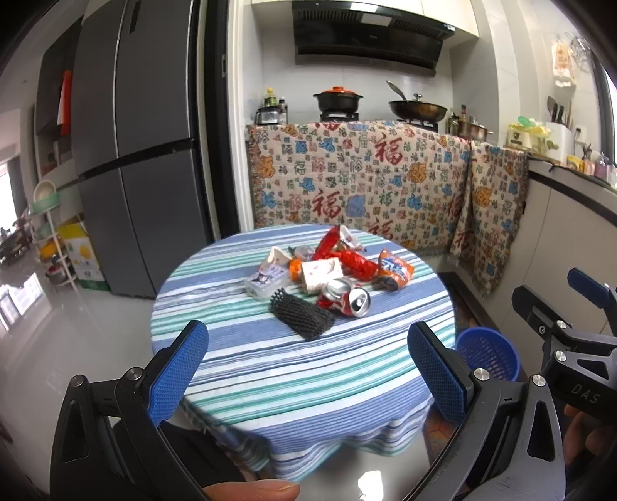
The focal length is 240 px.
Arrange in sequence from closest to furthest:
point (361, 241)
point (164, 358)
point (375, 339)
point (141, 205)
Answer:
point (164, 358)
point (375, 339)
point (361, 241)
point (141, 205)

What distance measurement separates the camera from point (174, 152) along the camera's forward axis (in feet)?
2.675

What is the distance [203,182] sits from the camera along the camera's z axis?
90.4 cm

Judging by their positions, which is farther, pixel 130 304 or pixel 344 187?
pixel 130 304

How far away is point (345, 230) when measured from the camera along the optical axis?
59.9 centimetres

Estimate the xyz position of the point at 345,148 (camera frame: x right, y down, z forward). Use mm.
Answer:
(153, -403, 843)

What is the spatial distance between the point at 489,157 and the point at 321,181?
755mm

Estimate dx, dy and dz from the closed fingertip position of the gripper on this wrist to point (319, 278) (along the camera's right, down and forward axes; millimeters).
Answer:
(27, 12, 350)

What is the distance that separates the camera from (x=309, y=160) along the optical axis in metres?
0.875

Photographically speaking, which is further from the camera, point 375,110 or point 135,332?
point 375,110

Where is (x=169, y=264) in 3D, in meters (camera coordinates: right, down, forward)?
(-0.680, 0.049, 1.065)

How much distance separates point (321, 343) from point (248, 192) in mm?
745

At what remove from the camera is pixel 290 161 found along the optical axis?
2.891ft

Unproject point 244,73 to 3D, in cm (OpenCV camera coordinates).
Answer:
(-24.7, -73.4, 74.6)

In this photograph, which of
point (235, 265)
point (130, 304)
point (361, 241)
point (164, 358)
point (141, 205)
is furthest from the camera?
point (130, 304)

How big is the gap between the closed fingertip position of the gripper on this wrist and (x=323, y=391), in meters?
0.216

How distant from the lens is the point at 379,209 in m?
0.965

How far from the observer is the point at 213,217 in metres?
0.960

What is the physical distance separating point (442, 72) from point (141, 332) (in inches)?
97.41

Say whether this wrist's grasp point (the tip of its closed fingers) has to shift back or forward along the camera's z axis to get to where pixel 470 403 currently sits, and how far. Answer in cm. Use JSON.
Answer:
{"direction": "back", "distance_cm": 7.7}

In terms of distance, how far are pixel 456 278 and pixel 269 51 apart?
5.811ft

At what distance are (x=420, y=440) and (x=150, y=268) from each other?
1.388 meters

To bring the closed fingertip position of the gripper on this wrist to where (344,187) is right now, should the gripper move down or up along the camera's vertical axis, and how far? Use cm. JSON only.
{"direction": "up", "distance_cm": 30.4}

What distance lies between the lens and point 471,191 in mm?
859

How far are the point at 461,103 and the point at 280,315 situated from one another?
169.5cm

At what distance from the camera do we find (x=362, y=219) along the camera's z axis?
3.241ft

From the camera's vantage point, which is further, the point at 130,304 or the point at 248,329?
the point at 130,304
